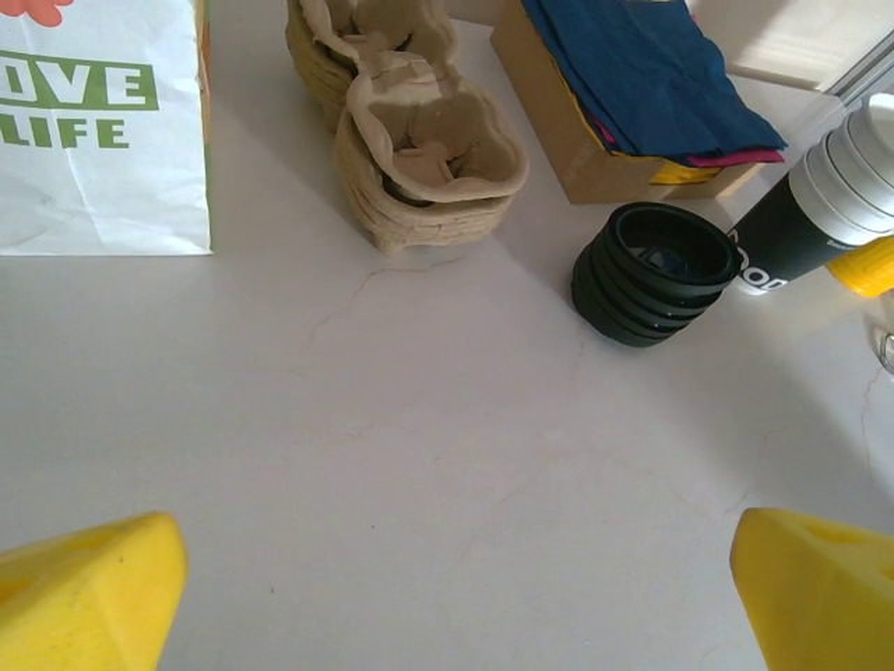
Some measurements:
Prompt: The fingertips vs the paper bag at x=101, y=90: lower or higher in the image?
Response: The fingertips are lower in the image.

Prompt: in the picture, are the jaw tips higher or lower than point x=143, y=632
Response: In the picture, the jaw tips appear higher than point x=143, y=632.

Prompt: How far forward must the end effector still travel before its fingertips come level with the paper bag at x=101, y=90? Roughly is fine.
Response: Looks like 17cm.

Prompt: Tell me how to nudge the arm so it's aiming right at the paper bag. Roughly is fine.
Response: I'd say 14cm left and 7cm up.

